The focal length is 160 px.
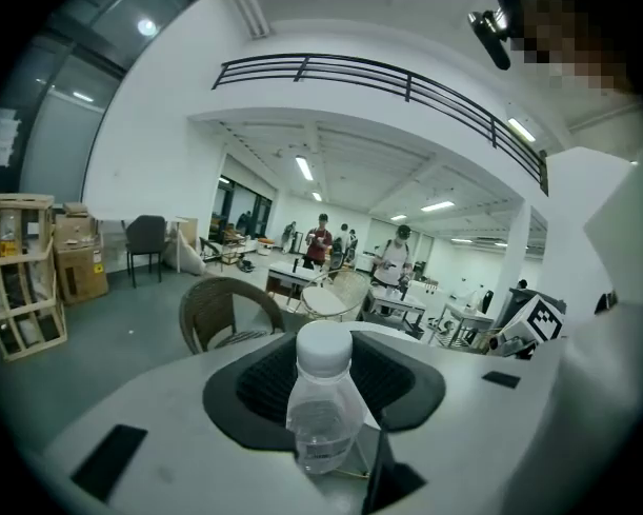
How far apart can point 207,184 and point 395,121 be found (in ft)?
10.74

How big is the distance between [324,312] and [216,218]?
3.77m

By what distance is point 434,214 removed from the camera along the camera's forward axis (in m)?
4.25

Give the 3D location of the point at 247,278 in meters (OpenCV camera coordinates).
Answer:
(-1.485, 0.428, 3.029)

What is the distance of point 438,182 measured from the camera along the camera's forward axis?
2542mm

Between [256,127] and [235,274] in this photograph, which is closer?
[256,127]

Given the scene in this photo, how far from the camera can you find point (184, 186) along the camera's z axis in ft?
6.77

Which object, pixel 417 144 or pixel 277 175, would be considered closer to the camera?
pixel 417 144

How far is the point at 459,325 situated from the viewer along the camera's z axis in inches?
65.63

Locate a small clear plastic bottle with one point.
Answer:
(322, 409)

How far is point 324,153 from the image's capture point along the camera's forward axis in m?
2.84

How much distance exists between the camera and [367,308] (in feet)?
6.61

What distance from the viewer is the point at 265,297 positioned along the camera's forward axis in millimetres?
854

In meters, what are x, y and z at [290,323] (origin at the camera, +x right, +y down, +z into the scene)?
(-0.314, 0.687, 1.560)

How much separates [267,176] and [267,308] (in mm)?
4920

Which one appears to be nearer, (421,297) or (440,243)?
(421,297)

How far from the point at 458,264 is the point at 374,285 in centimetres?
536.1

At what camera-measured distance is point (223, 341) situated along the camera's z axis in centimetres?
66.2
